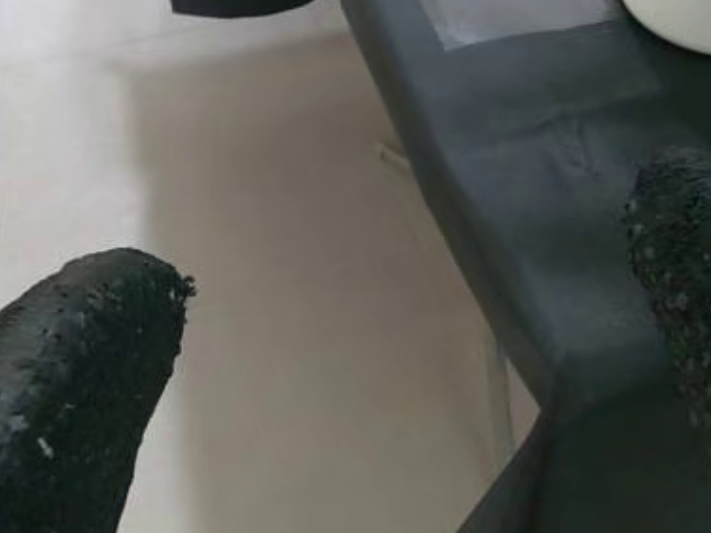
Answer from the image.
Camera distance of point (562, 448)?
About 6.3 inches from the camera.
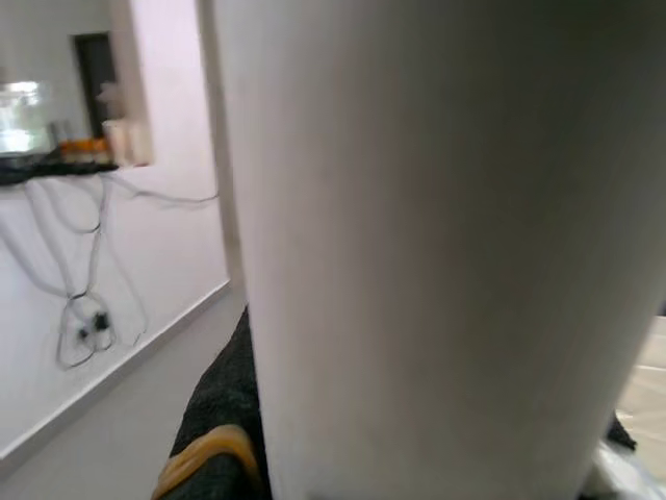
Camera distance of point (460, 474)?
About 2.5 inches from the camera.
